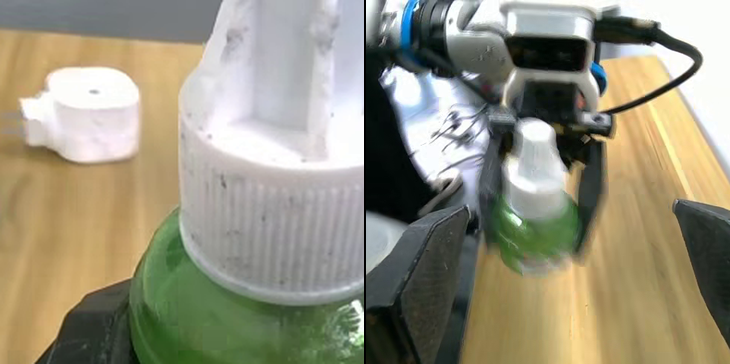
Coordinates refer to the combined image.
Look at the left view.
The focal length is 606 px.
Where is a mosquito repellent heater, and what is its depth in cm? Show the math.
Pixel: (87, 115)
Edges: (21, 115), (139, 115)
Size in pixels = 139 - 21 = 118 px
True size: about 7.6 cm
Distance = focal length * true size / size in pixels = 606 * 7.6 / 118 = 39.0 cm
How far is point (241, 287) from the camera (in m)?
0.063
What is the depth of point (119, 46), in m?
0.552
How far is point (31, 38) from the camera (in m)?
0.539
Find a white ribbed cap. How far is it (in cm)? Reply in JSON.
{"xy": [302, 214], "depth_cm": 5.7}
